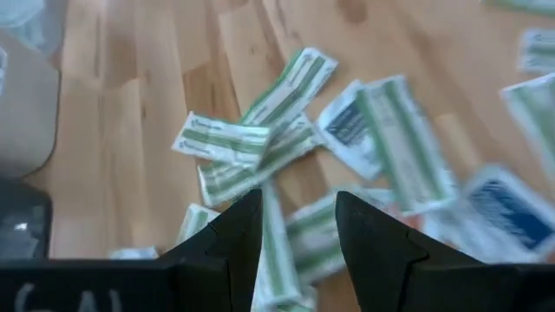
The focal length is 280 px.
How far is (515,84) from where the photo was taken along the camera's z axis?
16.7 centimetres

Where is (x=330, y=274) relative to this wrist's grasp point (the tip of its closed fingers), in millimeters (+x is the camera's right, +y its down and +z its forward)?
(19, 47, 49)

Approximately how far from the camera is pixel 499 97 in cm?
16.7

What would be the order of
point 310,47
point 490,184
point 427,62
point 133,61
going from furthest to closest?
point 133,61 → point 310,47 → point 427,62 → point 490,184

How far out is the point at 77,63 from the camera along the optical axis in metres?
0.292

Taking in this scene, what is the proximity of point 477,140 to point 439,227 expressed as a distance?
0.057 metres

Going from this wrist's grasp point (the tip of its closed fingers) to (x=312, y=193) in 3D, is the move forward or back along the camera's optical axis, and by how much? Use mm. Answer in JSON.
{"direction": "forward", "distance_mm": 68}

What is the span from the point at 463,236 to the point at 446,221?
11 mm

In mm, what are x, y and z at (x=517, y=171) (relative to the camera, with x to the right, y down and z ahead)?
(130, 7, 152)

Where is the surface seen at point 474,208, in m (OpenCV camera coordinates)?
(0.106, 0.027, 0.151)

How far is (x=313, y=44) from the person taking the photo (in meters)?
0.218

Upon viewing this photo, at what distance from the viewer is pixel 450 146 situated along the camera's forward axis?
165 millimetres

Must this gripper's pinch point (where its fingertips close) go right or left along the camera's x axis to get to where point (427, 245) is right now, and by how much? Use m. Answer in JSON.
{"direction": "right", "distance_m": 0.025}

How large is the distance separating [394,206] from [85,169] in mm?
245

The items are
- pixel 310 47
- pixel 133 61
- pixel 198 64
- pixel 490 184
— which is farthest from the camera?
pixel 133 61

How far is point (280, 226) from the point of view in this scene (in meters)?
0.171

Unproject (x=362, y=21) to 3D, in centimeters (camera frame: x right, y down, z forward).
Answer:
(6.4, -10.5, 21.3)

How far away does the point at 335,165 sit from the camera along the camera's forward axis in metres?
0.180

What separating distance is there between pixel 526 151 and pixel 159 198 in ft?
0.772

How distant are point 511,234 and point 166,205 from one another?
0.211m

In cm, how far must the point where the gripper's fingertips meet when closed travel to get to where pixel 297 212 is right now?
6.7

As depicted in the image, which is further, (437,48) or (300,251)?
(437,48)

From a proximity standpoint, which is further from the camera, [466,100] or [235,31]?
[235,31]

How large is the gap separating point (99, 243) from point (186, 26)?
204 millimetres

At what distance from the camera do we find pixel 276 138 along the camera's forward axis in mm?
195

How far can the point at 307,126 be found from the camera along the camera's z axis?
0.632 ft

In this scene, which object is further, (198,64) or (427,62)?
(198,64)
